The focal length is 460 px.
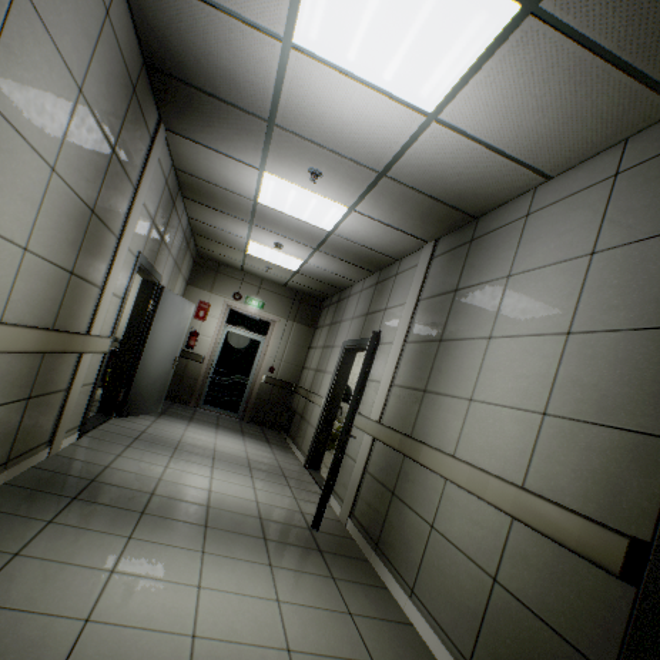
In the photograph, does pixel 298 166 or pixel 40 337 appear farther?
pixel 298 166

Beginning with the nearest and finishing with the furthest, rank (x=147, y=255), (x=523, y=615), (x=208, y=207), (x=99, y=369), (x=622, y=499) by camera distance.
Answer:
(x=622, y=499) → (x=523, y=615) → (x=99, y=369) → (x=147, y=255) → (x=208, y=207)

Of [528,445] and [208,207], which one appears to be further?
[208,207]

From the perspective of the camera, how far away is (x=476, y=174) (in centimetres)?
360

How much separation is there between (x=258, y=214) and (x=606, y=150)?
14.3 ft

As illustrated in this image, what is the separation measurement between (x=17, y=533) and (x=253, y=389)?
26.5ft

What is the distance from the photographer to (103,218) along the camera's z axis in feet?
12.7

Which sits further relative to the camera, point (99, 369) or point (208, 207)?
point (208, 207)

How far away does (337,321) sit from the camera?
28.9 ft

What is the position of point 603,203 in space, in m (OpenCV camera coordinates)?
(1.62, -0.74, 2.71)

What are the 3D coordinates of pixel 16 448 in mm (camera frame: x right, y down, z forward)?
(-2344, 904, 3453)

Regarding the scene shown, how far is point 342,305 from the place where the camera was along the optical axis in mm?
8793

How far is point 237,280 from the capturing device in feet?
35.2

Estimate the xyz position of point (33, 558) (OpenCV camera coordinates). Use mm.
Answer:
(-1634, 1269, 2476)

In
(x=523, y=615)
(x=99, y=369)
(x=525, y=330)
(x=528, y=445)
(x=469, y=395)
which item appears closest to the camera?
(x=523, y=615)

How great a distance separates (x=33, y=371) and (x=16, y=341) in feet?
2.05

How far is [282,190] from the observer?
5223mm

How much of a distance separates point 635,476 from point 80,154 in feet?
11.8

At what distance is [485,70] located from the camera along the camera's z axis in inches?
103

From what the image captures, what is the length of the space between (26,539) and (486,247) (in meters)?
3.90

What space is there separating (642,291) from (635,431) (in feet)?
2.32

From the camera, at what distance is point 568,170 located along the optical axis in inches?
126

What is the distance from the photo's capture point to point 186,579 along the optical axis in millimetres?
2701
